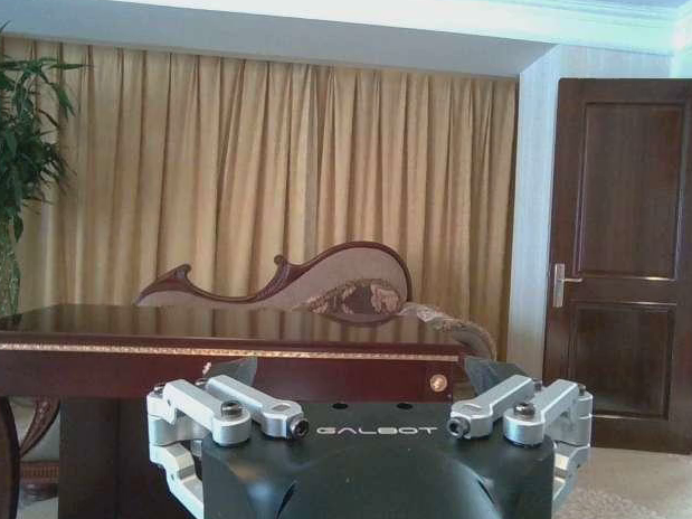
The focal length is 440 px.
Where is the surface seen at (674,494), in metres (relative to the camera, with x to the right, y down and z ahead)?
(1.476, 1.059, 1.961)

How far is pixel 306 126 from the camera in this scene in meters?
3.157

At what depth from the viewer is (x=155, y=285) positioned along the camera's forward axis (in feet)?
8.290

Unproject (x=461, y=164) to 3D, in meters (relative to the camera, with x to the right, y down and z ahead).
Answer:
(0.872, -0.714, 3.326)

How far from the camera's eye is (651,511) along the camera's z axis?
1.819 meters

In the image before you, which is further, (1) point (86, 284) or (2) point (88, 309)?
(1) point (86, 284)

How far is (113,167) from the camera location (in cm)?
302.1

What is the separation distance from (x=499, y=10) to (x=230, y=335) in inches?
95.38

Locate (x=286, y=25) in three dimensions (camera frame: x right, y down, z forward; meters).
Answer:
(-0.335, -1.326, 2.470)

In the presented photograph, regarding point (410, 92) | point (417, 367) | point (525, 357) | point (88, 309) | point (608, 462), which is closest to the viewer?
point (417, 367)

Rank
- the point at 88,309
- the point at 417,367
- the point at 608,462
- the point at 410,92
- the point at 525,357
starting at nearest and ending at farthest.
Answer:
the point at 417,367
the point at 88,309
the point at 608,462
the point at 525,357
the point at 410,92

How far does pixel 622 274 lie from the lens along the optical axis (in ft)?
7.844

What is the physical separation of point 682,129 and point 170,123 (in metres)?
3.136

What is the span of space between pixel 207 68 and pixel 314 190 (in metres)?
1.138

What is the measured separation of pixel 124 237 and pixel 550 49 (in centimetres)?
300.5

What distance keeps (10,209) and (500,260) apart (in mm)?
3211

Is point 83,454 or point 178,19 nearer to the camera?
point 83,454

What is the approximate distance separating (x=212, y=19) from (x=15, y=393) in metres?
2.205

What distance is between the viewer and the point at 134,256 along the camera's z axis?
3062 mm

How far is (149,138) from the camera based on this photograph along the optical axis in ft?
10.004

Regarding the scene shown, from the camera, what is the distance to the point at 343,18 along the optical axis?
238.6cm

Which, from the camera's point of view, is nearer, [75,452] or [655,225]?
[75,452]

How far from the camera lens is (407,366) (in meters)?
1.075
